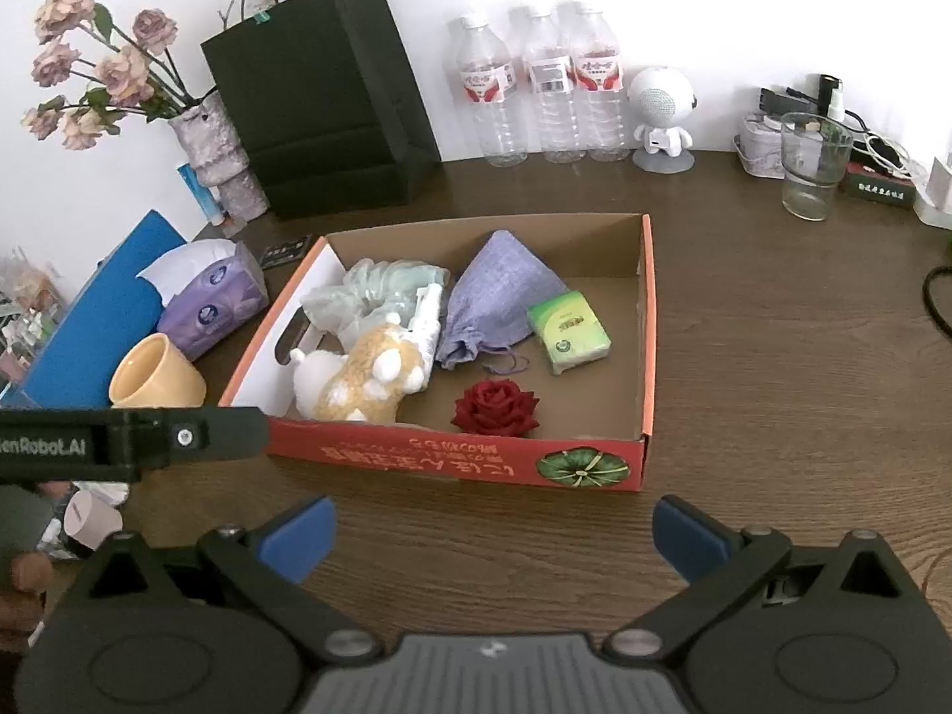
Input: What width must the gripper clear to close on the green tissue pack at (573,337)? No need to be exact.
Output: 0.05 meters
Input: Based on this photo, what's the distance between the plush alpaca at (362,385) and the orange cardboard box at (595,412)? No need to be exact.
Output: 0.18 meters
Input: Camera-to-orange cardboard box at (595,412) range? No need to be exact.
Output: 0.37 meters
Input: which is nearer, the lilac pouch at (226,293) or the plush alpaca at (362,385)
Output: the plush alpaca
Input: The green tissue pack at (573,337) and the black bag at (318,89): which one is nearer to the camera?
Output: the green tissue pack
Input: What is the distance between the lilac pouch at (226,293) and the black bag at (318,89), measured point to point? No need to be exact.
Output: 0.28 meters
